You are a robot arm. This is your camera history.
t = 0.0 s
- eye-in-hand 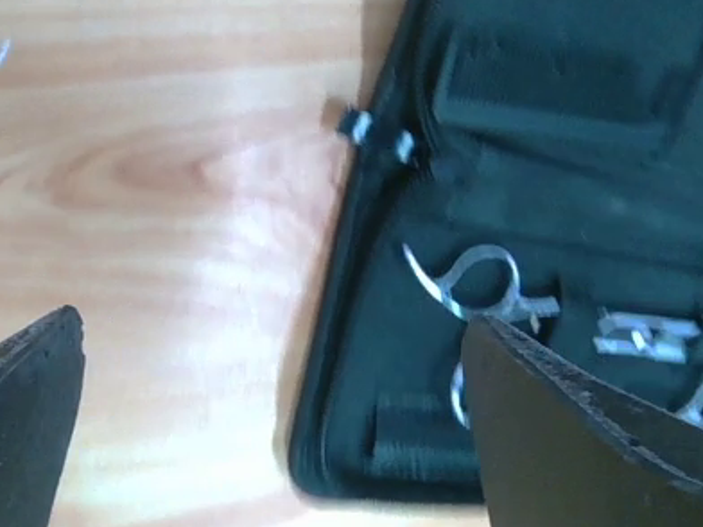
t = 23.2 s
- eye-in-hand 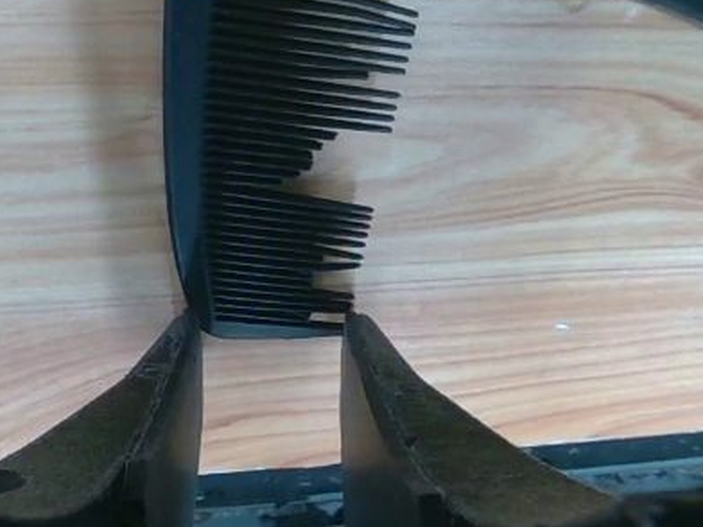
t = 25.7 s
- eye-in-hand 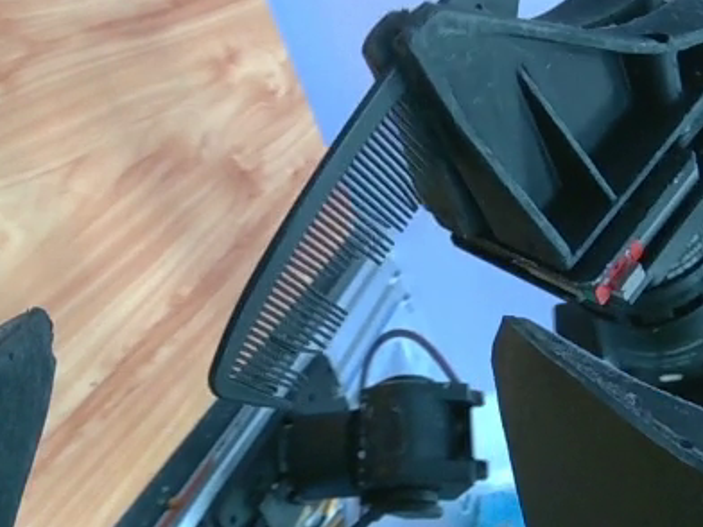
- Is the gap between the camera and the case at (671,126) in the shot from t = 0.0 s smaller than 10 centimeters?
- no
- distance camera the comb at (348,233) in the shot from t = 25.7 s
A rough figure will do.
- 19 centimeters
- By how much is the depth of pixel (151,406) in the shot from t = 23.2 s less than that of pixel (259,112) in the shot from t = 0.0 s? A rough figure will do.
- 12 centimeters
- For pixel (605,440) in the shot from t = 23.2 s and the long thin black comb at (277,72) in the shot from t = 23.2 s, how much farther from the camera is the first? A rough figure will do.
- 7 centimeters
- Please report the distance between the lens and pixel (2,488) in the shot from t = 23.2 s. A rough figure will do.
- 7 centimeters
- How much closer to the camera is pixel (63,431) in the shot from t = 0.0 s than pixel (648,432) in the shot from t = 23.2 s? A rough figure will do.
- 6 centimeters
